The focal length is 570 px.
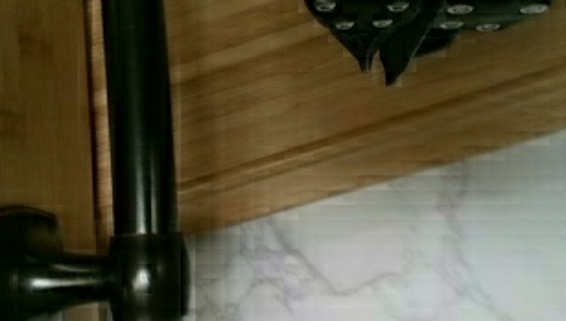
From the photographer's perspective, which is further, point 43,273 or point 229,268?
point 229,268

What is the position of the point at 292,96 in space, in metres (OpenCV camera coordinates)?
(0.004, -0.029, 0.262)

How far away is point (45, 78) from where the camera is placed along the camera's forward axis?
0.768 ft

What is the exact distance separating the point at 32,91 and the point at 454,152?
179 mm

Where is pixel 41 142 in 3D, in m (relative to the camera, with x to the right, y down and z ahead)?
(-0.096, -0.007, 0.226)

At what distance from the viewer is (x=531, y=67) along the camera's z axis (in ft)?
0.811

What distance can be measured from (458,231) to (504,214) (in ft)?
0.068

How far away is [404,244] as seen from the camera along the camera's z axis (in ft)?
0.847

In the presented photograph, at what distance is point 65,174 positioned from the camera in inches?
9.47

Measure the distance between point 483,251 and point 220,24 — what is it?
0.518 ft

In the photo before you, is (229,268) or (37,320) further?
(229,268)

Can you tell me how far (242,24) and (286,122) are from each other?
51mm

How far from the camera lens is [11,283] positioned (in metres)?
0.182

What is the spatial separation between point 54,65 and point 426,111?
0.533 ft

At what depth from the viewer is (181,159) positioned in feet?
0.880

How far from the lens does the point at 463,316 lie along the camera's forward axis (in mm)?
252

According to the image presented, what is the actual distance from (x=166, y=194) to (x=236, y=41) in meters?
0.102

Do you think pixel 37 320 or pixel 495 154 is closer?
pixel 37 320

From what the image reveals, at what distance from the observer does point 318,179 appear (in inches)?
10.15

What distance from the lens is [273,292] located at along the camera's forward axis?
0.267 metres

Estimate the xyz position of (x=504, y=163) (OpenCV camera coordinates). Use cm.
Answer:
(9.7, 0.1, 25.3)
